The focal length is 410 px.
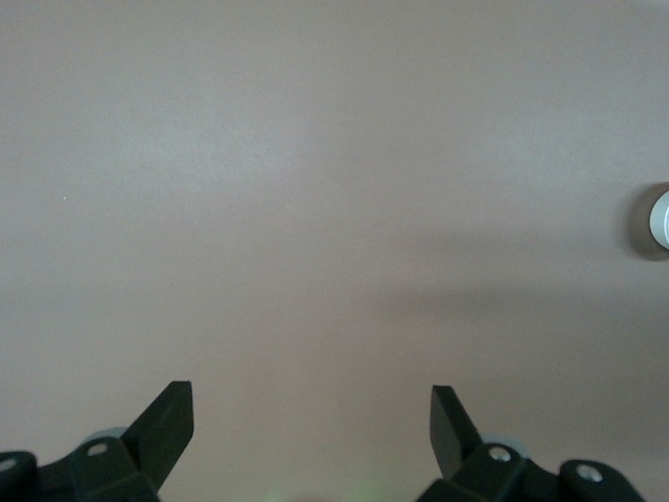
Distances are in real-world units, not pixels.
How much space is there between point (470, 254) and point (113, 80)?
592 mm

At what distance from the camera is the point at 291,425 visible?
659 millimetres

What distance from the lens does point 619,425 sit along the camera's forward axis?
0.65 m

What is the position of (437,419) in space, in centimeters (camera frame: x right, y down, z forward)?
(3.6, 5.9, 14.5)

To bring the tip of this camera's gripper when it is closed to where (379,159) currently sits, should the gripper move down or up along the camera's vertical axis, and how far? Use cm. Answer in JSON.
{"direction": "up", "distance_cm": 20.5}

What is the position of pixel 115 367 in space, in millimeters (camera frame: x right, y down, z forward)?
(-359, 181, 650)

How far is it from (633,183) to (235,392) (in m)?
0.69

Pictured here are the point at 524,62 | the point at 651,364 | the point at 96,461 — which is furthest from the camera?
the point at 651,364

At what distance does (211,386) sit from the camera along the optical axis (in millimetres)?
652

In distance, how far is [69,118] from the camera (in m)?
0.60

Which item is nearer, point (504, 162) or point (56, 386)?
point (504, 162)

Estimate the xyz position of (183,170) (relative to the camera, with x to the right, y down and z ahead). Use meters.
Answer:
(-0.232, -0.127, 0.607)

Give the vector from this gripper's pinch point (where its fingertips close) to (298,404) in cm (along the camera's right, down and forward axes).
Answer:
(-5.3, 17.8, 49.0)

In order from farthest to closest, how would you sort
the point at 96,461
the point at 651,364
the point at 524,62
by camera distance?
the point at 651,364, the point at 524,62, the point at 96,461

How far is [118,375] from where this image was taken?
65.2 centimetres

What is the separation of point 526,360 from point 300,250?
396 millimetres

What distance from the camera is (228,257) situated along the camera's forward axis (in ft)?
2.04

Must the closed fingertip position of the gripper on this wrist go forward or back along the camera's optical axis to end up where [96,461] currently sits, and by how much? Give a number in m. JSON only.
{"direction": "back", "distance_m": 0.060}

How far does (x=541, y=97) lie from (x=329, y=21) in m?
0.33

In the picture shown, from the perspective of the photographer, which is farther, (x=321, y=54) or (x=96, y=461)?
(x=321, y=54)

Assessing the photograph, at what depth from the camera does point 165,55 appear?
0.58 m

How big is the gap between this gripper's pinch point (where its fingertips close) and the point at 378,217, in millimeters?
469

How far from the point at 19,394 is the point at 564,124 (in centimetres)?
95.6

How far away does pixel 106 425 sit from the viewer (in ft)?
2.18

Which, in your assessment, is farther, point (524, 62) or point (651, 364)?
point (651, 364)

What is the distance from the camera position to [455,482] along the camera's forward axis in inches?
3.84

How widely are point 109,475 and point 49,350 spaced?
691 mm
